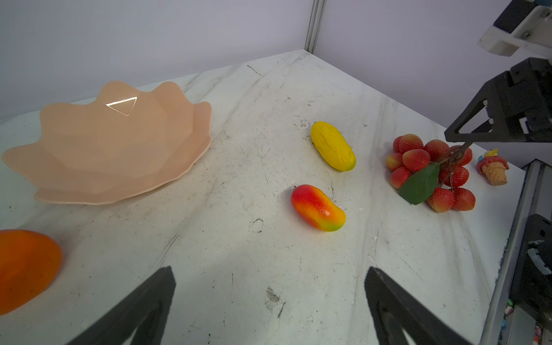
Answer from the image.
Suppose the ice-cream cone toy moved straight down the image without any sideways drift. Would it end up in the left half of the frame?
no
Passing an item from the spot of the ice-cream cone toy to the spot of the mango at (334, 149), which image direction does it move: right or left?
left
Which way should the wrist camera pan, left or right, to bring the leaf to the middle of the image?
right
